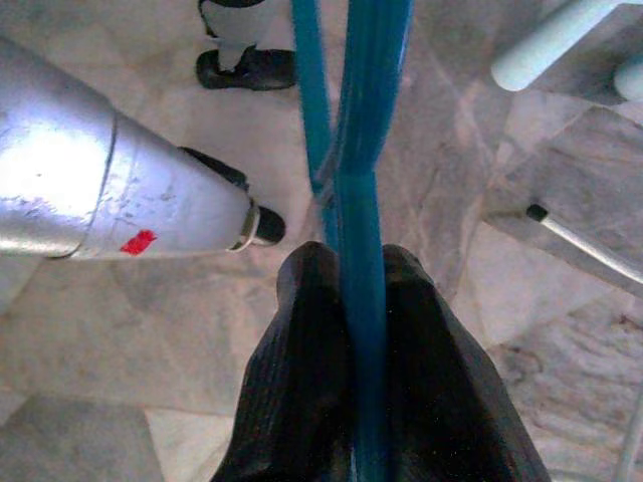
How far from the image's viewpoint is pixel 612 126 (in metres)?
0.768

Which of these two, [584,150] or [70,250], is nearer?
[70,250]

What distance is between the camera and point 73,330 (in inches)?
27.31

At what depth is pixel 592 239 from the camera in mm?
761

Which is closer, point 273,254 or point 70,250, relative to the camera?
point 70,250

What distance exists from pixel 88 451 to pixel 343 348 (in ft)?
2.721

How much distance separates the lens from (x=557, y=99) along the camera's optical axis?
759mm

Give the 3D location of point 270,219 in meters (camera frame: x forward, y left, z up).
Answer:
(0.681, 0.084, 0.026)

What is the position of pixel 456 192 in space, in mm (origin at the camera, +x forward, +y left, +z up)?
(739, -245, 78)

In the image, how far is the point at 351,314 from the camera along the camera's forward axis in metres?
0.067

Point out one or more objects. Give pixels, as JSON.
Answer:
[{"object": "hanger", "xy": [364, 201]}]

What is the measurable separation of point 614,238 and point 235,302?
2.330 feet

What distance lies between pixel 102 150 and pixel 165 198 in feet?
0.138

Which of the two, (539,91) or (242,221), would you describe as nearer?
(242,221)

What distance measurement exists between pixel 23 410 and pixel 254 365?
0.848 metres

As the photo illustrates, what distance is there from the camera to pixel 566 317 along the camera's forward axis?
0.754 metres

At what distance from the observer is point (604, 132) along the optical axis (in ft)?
2.514

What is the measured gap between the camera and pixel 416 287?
0.234 ft
